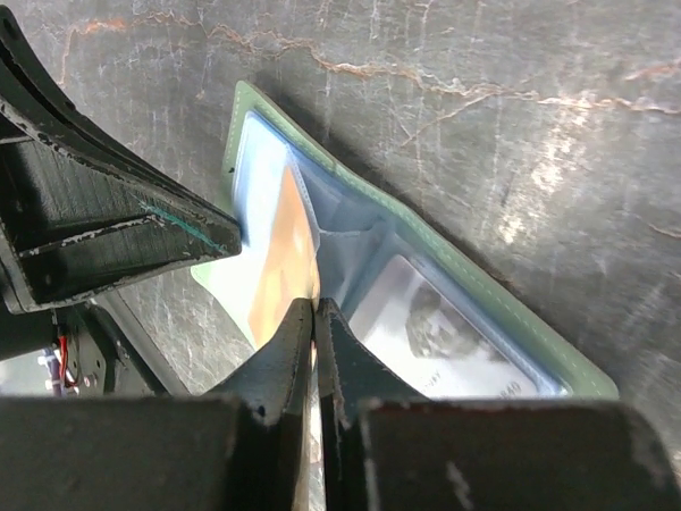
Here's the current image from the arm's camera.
Range to the spot at pixel (581, 75)? Answer in inches.
=> I'd say 5 in.
Range to the spot at pixel (577, 99)? Answer in inches.
=> I'd say 5 in.
Range to the spot at pixel (92, 267)? Answer in inches.
=> I'd say 7 in.
Range to the spot at pixel (260, 105)? Answer in inches.
=> I'd say 7 in.
